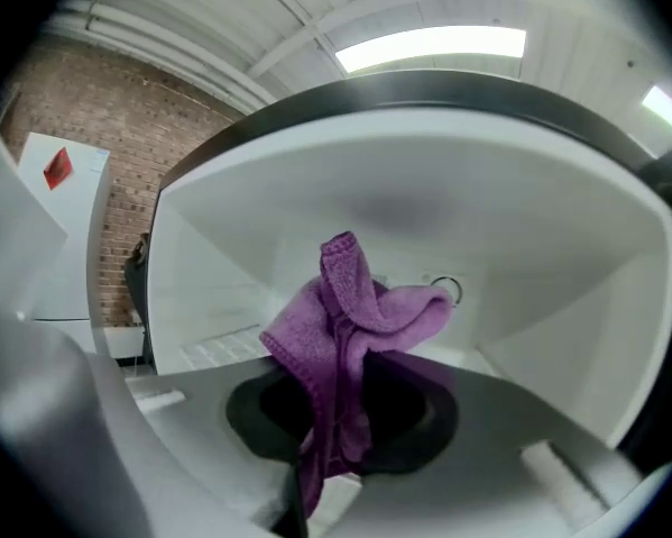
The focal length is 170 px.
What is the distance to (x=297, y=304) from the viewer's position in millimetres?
96

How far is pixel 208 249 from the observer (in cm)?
20.0

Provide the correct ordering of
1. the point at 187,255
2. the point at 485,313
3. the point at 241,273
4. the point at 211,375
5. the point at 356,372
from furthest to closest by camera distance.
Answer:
the point at 241,273
the point at 187,255
the point at 485,313
the point at 356,372
the point at 211,375

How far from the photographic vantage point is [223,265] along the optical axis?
8.92 inches

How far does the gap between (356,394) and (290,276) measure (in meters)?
0.222

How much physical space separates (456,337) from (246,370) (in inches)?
7.45

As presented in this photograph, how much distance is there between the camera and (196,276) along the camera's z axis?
0.189 metres

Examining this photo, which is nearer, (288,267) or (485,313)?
(485,313)

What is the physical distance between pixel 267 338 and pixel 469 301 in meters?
0.185

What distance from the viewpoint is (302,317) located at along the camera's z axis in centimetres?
8.9

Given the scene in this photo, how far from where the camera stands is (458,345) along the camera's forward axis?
146 millimetres

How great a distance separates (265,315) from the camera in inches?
12.12

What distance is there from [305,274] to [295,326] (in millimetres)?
180

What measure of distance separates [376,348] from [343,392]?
35mm

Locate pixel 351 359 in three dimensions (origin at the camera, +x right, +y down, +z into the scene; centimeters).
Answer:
(0.8, 4.8, 8.3)

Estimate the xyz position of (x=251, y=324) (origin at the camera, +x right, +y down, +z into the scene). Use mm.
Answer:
(-153, 100, 285)

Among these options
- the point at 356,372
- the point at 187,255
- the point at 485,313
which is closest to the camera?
the point at 356,372

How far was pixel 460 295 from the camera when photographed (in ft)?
0.498

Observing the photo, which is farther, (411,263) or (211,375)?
(411,263)

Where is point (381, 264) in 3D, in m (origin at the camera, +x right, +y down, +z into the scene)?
(0.056, -0.005, 0.201)

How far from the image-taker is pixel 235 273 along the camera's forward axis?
0.246 meters

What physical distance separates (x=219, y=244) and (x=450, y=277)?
29.7 cm

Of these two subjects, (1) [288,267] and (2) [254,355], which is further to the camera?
(1) [288,267]
